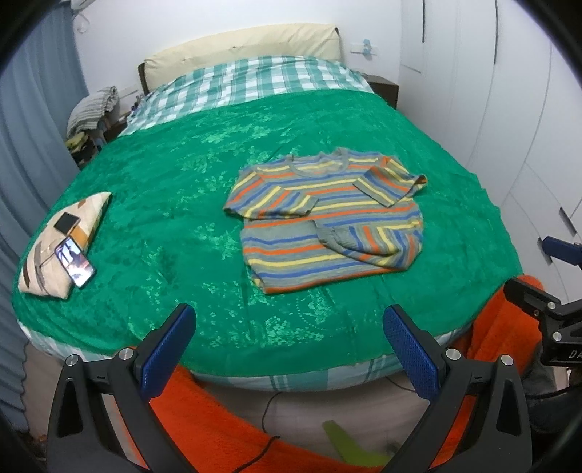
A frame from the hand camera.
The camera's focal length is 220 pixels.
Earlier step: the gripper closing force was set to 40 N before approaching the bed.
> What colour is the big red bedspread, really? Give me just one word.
Green.
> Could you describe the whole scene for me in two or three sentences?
This is a wide view of a bedroom with a large made bed, a padded headboard and pale cupboards on the right. A piece of knitwear is laid out on the bed, with a phone and a pale fabric item near the left edge. Dark gripper parts reach in from the bottom and right of the picture.
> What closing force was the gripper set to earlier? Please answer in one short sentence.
The gripper closing force was set to 40 N.
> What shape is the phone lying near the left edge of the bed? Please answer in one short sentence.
The phone is a rectangle with rounded corners.
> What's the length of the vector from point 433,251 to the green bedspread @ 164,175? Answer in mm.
733 mm
